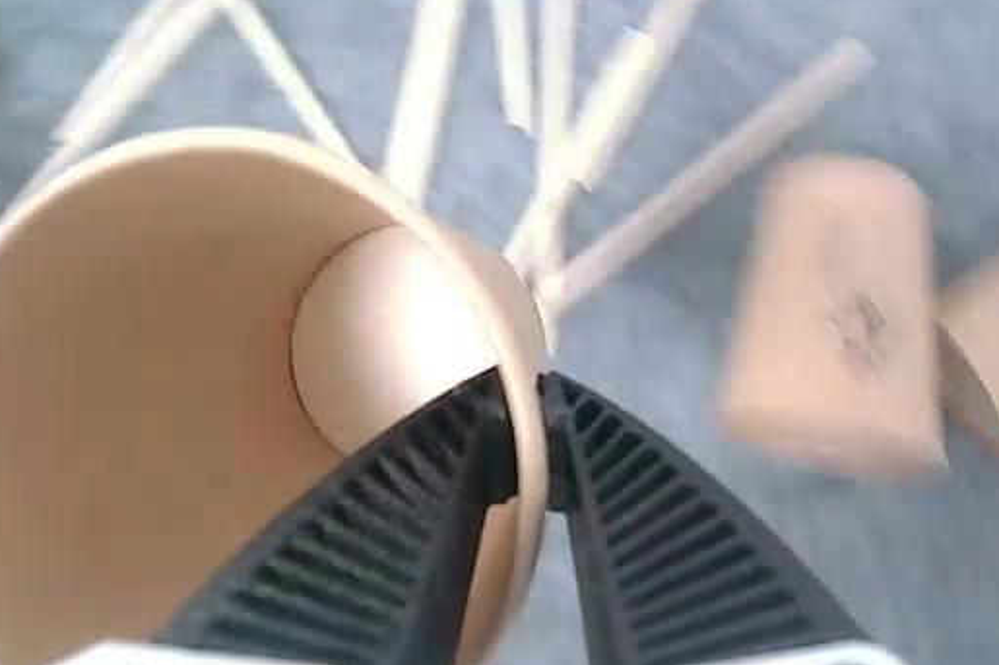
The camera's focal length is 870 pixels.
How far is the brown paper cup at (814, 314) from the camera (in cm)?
28.7
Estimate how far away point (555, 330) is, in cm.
33.1
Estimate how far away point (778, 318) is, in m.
0.288
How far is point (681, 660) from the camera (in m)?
0.081
